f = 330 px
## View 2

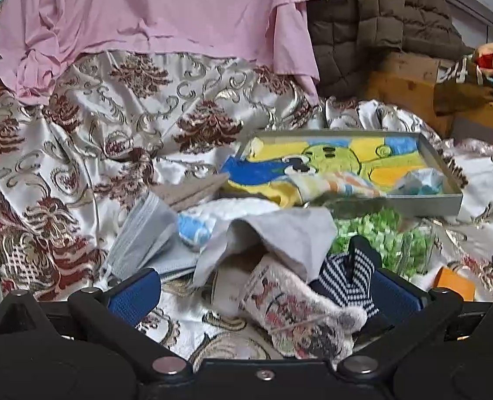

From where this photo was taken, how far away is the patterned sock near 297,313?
21.9 centimeters
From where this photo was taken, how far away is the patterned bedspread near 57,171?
41.0 centimeters
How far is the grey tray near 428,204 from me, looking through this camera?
39.1 centimeters
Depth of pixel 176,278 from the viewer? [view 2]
30.1 centimeters
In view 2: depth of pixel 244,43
106.4 centimeters
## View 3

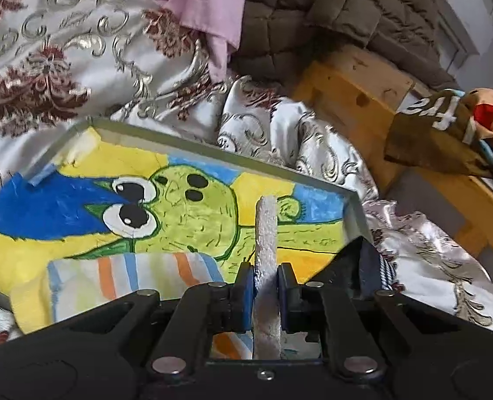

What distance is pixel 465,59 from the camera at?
169.4 centimeters
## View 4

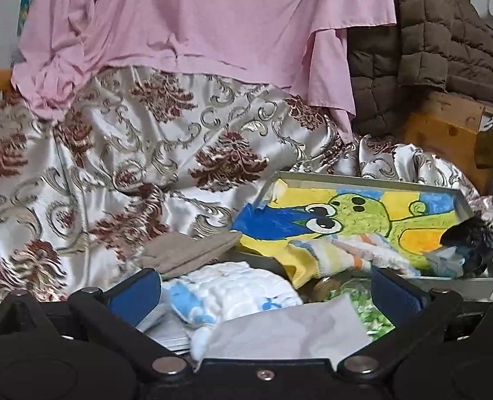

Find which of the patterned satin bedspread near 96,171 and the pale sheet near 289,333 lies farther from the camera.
the patterned satin bedspread
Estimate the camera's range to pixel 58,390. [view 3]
4.7 centimeters
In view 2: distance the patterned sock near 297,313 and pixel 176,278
13.1 centimeters
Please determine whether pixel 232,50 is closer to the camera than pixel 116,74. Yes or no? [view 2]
no
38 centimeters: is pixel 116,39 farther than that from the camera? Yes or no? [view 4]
yes
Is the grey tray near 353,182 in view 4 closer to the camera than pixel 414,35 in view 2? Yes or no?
yes
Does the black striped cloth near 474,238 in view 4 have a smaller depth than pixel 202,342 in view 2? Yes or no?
no
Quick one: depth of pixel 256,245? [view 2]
25.1 centimeters
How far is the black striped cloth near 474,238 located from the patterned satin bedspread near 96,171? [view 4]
58.7 centimeters
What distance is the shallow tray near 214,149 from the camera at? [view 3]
38.0 centimeters
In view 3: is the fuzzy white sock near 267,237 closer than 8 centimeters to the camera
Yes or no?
no
